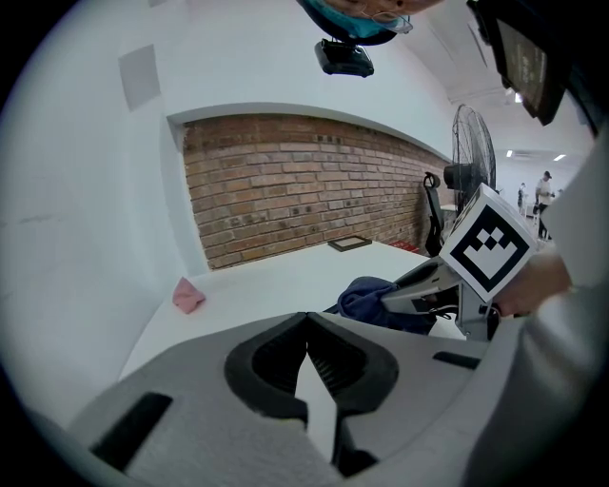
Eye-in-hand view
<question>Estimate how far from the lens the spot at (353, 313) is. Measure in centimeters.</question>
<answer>20.5</answer>
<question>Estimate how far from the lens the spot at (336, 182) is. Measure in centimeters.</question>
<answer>82.9</answer>
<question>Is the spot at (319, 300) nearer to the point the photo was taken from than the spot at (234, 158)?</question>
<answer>Yes.</answer>
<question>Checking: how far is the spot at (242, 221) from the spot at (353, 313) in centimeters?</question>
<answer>64.1</answer>
